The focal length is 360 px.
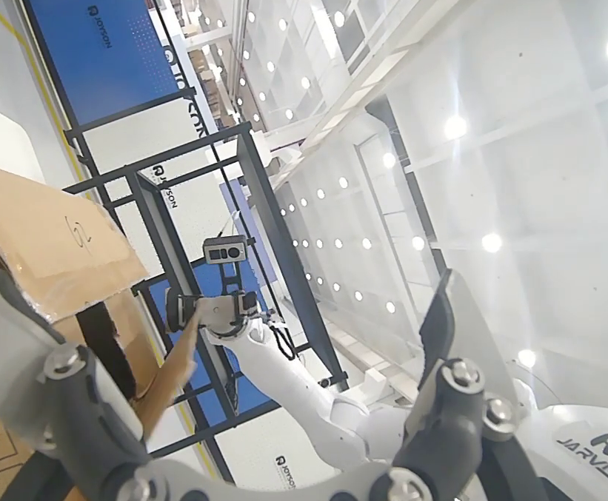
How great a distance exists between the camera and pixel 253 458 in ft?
10.74

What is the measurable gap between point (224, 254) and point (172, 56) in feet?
10.10

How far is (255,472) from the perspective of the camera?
10.754 feet

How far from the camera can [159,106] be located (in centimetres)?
290.0

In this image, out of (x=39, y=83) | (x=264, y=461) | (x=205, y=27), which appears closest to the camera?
(x=39, y=83)

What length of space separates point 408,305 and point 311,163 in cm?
322.4

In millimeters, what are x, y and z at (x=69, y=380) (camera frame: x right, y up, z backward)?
(-50, -28, -70)

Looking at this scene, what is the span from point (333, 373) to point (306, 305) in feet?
0.71

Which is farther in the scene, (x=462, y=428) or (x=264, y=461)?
(x=264, y=461)

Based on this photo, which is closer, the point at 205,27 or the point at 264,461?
the point at 264,461

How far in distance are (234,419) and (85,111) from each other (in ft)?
9.67

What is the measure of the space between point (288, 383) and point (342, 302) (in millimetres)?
6998

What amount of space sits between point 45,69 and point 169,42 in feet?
3.51

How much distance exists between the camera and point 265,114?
660.5 cm

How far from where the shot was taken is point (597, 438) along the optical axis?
14.27 inches

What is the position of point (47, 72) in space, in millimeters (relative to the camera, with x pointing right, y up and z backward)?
(-2139, 1504, -2737)

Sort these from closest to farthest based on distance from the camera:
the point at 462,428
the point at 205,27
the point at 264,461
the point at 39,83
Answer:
the point at 462,428 → the point at 39,83 → the point at 264,461 → the point at 205,27

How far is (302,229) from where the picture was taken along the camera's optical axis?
24.208ft

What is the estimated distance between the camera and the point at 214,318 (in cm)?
48.2

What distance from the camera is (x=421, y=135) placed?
615.9cm

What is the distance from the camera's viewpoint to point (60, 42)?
8.822ft

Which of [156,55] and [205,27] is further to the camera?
[205,27]

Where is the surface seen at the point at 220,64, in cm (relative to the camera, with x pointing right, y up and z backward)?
(-140.2, 314.1, -587.0)
